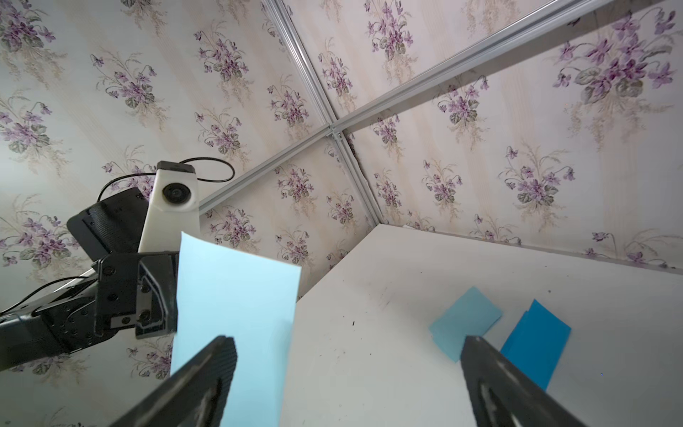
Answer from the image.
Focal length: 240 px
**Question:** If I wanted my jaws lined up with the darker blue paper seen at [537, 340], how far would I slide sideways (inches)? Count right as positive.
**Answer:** 10.9

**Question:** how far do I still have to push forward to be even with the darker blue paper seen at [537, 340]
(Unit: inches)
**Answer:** 6.7

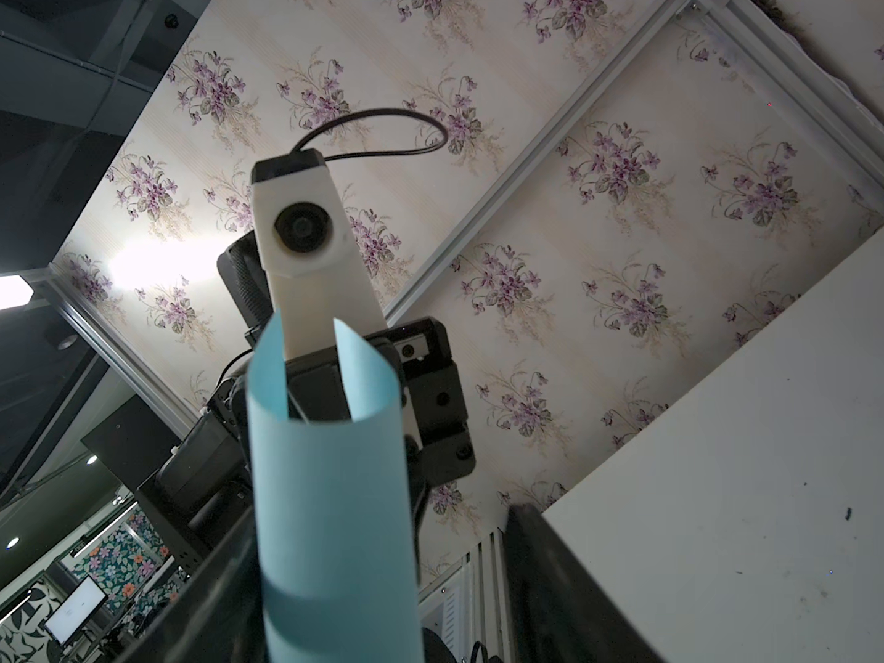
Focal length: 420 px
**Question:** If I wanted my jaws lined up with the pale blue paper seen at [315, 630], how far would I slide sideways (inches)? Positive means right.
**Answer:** -0.5

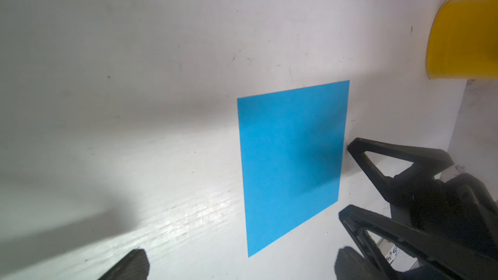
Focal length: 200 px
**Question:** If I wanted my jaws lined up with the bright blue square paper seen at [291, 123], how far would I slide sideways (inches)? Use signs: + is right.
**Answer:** 1.4

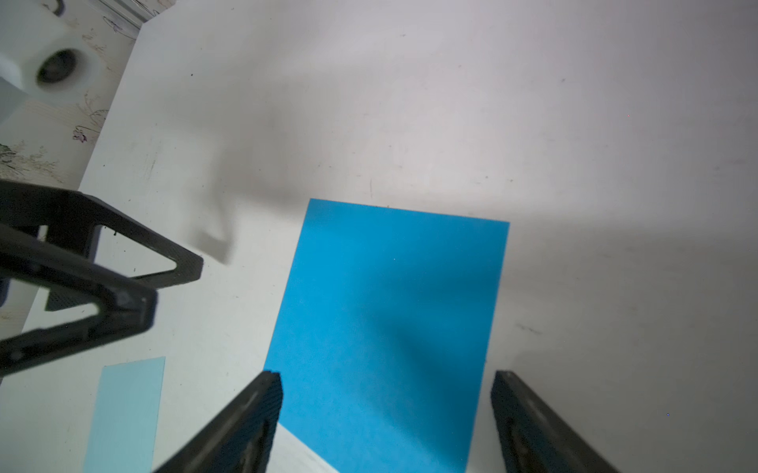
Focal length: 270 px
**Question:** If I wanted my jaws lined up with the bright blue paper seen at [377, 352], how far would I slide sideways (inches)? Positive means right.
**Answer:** -0.1

